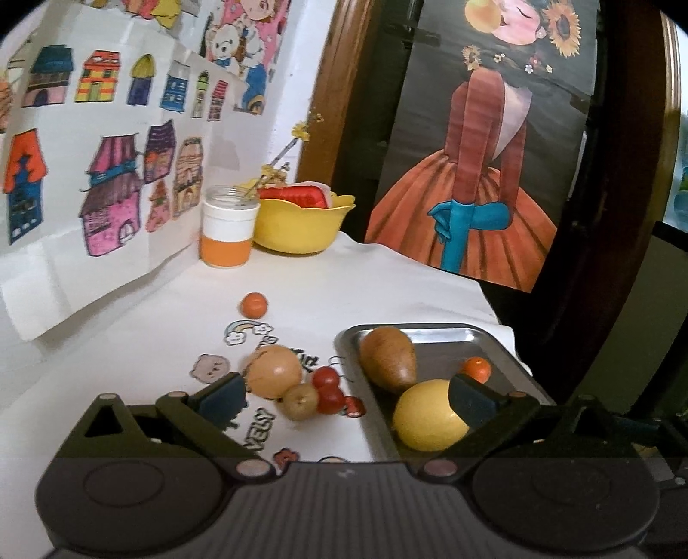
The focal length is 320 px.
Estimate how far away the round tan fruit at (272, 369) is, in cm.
26.2
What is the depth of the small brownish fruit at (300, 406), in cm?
23.8
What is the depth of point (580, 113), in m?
0.680
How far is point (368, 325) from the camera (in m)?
0.368
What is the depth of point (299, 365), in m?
0.256
